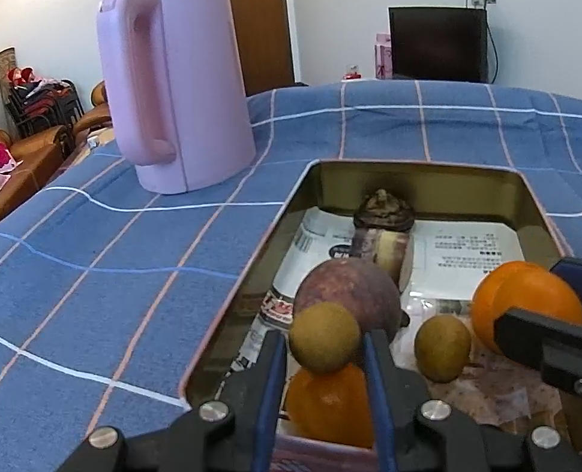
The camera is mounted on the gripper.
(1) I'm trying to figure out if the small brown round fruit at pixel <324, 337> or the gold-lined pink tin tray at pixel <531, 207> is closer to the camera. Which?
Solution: The small brown round fruit.
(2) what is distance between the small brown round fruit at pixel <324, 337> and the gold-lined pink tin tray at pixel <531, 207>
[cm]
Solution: ~16.2 centimetres.
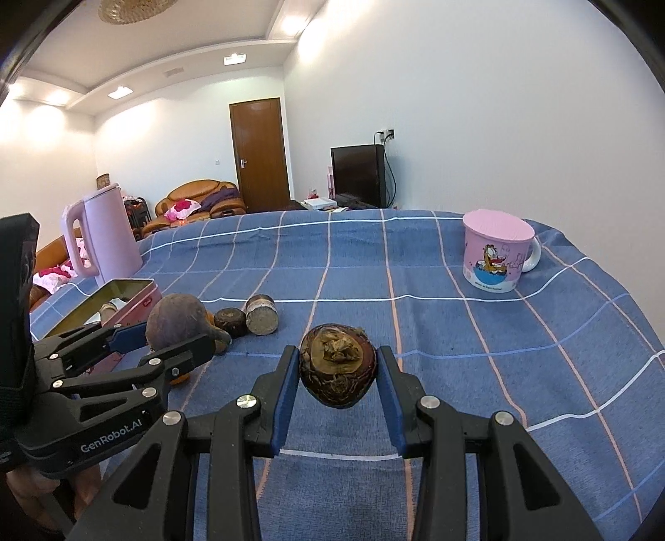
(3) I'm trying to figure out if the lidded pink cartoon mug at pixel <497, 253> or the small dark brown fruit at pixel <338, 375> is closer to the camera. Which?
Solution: The small dark brown fruit.
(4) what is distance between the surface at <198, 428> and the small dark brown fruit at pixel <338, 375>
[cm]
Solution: ~6.1 centimetres.
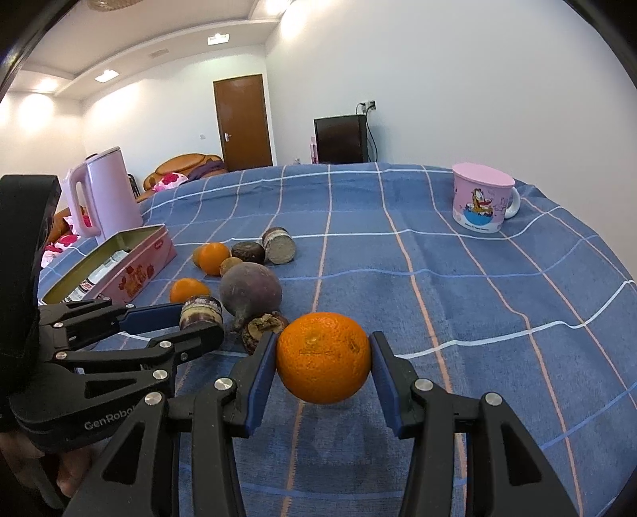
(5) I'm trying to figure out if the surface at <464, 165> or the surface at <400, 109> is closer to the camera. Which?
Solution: The surface at <464, 165>.
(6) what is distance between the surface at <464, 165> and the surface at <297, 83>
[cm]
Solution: ~297.5 centimetres.
